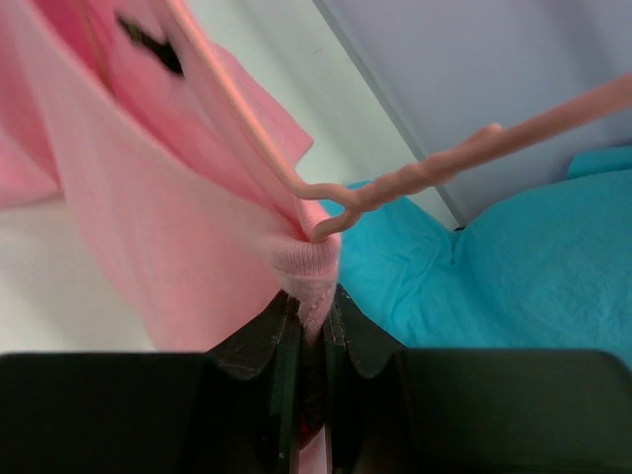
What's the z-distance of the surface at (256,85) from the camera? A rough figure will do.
That's 490mm.
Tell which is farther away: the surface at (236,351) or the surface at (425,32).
The surface at (425,32) is the more distant one.
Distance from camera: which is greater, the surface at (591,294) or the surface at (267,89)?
The surface at (267,89).
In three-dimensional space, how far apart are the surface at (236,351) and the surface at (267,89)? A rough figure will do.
roughly 473mm
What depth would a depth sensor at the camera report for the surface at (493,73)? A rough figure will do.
Around 506mm.
